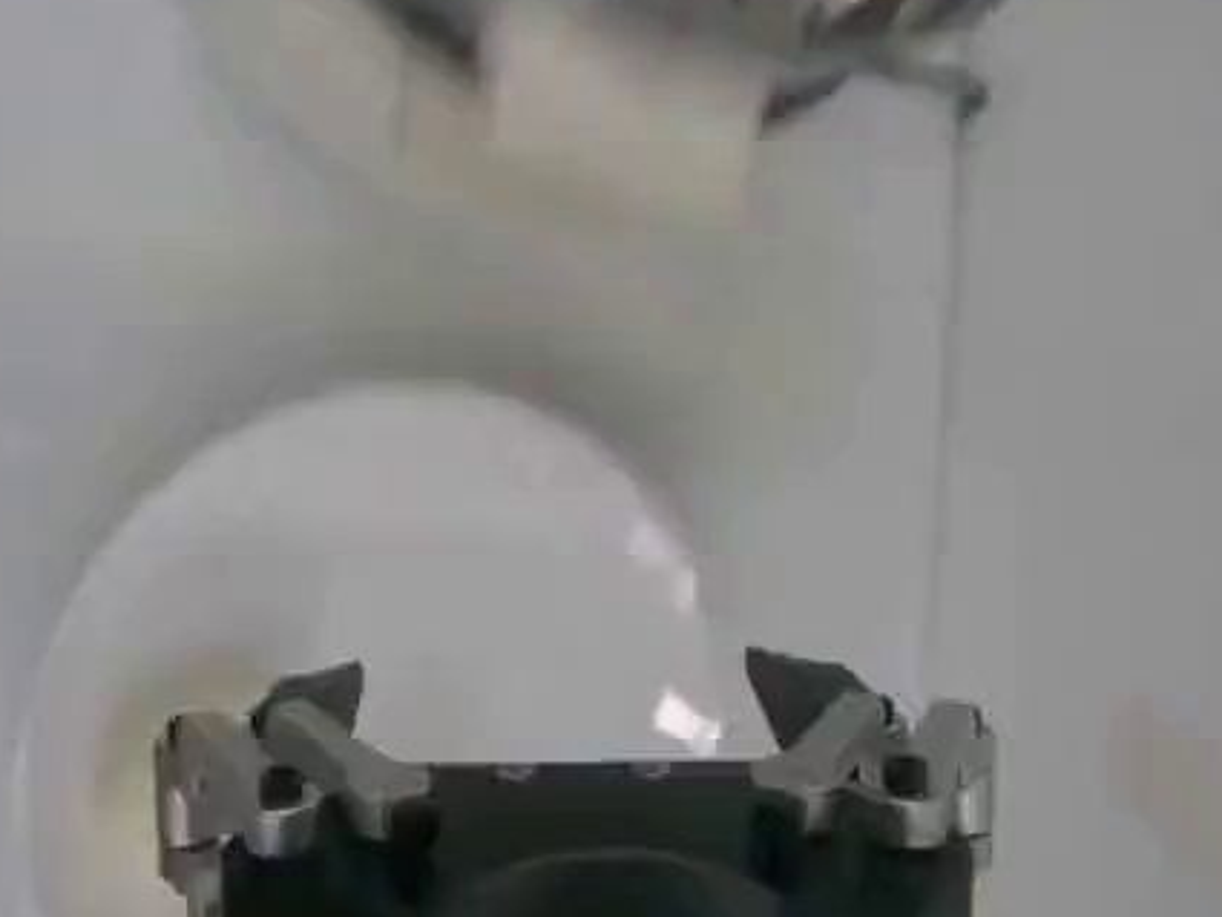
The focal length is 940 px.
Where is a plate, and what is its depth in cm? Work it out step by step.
Pixel: (366, 544)
Endpoints: (23, 759), (667, 528)
Apparent size = sqrt((667 - 23)^2 + (759 - 528)^2) = 684 px
Real size: about 30.5 cm
Distance from the camera = focal length * real size / apparent size = 940 * 30.5 / 684 = 41.9 cm
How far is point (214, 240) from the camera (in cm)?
39.8
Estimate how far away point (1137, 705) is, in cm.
43.0
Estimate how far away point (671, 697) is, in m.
0.480
